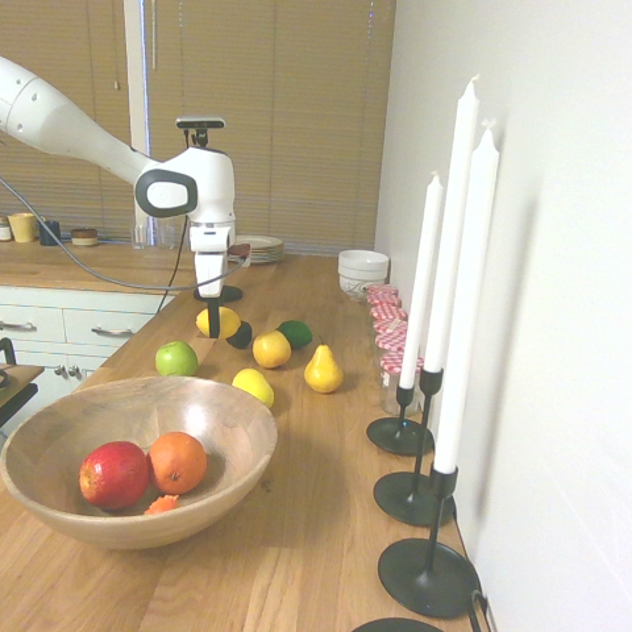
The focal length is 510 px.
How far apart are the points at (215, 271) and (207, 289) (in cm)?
3.4
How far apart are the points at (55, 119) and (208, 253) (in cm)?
32.4
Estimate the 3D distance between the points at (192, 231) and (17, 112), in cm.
32.5
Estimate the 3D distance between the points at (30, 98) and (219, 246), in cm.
37.2
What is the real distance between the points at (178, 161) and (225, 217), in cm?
12.6
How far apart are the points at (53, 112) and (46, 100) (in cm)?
1.9
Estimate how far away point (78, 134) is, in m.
0.89
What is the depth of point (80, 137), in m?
0.90
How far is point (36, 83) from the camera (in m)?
0.82
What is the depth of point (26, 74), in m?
0.82
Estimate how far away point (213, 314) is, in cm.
97.8
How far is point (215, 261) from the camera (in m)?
0.90
